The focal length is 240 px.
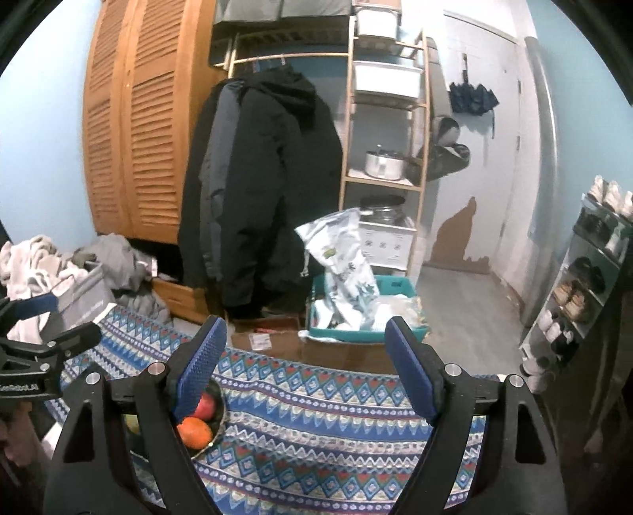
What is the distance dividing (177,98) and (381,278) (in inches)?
37.73

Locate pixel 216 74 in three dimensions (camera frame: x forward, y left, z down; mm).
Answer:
(691, 339, -687)

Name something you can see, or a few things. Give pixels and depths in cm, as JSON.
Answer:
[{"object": "orange", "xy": [195, 432], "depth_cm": 28.8}, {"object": "red apple", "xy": [206, 406], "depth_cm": 34.7}]

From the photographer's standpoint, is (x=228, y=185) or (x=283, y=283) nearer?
(x=228, y=185)

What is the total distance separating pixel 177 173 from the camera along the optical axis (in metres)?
0.733

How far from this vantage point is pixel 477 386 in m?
0.062

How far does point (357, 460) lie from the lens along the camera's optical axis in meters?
0.313

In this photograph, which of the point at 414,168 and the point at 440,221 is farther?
the point at 440,221

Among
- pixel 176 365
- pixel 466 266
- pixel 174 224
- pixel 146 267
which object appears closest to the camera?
pixel 176 365

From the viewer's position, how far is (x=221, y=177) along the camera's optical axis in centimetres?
64.6

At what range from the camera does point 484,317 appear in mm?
1167

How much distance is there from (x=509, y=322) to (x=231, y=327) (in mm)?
1624

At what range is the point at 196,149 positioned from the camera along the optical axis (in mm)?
671

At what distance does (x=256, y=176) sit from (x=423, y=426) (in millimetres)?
726

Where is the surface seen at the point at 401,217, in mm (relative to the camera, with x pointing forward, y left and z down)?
(917, -380, -154)

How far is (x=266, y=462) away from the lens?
0.976ft

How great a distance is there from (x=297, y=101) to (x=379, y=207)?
506 mm

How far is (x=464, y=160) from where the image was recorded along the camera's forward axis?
68.0 cm
